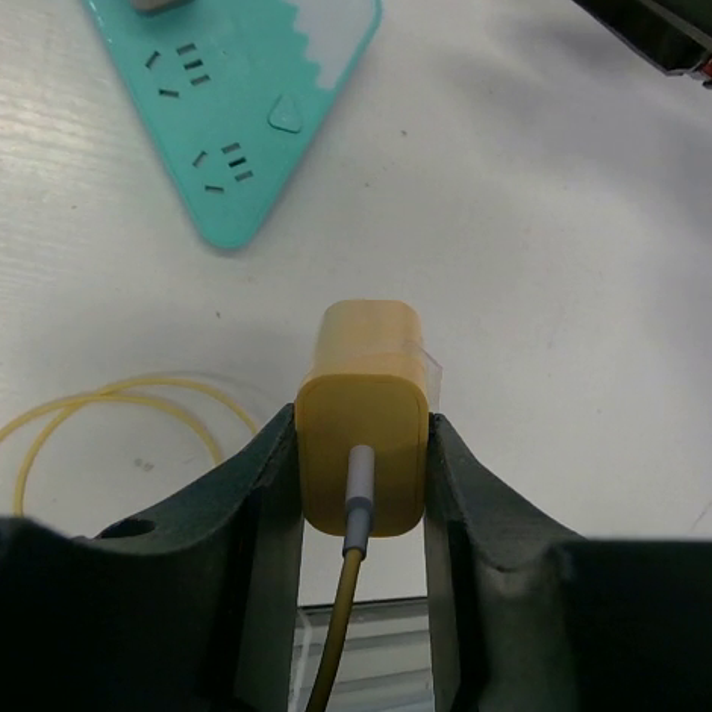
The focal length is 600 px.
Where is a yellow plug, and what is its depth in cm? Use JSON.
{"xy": [361, 394], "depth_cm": 12.4}
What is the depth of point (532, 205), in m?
0.377
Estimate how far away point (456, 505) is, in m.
0.088
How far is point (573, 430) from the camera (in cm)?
42.8
